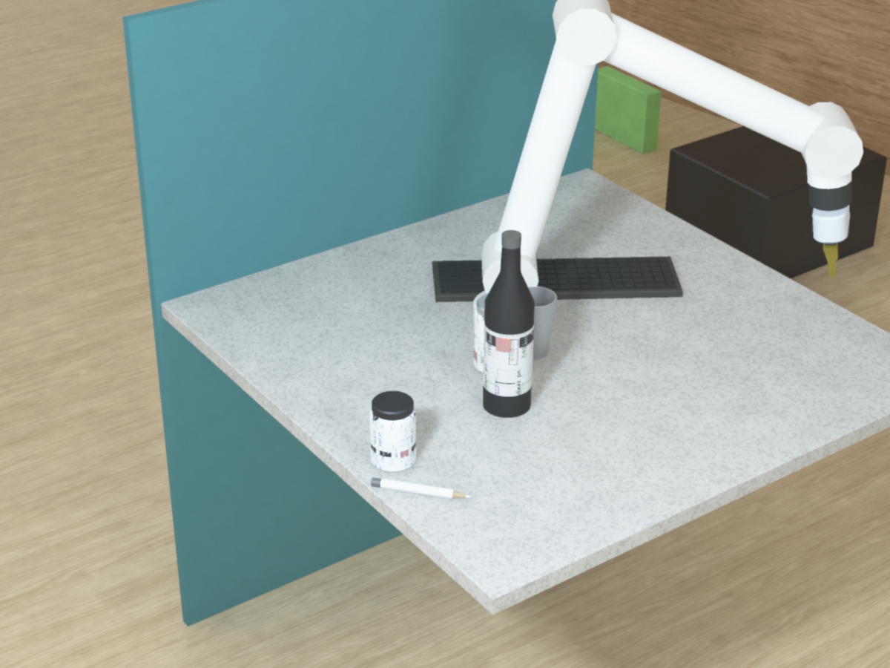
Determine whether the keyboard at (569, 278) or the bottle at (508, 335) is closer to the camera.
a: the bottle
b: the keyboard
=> a
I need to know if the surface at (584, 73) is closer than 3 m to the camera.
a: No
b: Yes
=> b
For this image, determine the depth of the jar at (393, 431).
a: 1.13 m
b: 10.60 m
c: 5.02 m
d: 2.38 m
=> d
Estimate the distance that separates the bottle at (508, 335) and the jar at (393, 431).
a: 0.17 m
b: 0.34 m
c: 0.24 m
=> c
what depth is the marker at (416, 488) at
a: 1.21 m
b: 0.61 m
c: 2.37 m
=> c
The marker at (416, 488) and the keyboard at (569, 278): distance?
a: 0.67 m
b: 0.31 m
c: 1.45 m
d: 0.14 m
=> a
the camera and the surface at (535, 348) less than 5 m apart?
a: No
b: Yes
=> b
